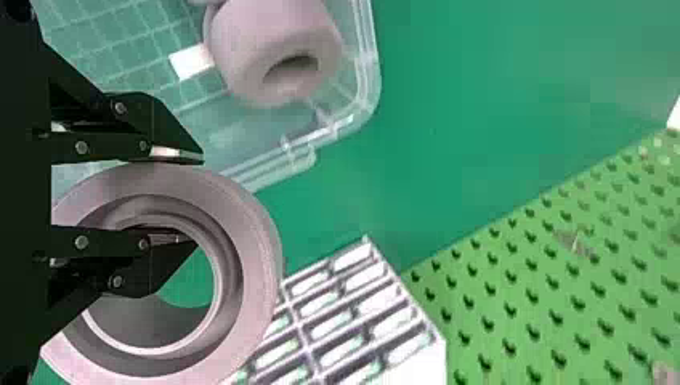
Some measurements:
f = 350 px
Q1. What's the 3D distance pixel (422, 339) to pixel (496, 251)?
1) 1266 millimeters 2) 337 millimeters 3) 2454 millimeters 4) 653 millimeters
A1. 2

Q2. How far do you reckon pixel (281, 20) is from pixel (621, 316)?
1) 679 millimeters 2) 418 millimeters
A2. 1

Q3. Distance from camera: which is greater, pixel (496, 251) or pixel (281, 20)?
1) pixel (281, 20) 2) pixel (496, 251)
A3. 2

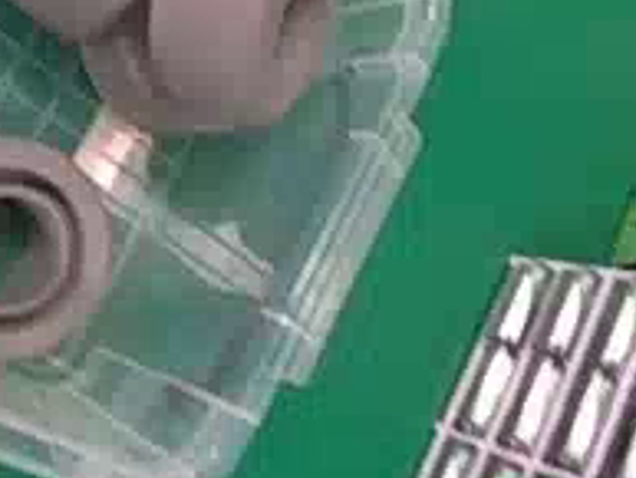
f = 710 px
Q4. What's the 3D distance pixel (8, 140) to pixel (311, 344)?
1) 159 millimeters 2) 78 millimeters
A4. 1

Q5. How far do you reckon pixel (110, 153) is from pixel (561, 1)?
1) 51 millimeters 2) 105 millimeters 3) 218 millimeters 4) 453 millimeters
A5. 4

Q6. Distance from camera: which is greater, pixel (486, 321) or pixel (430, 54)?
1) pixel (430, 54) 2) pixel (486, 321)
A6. 2

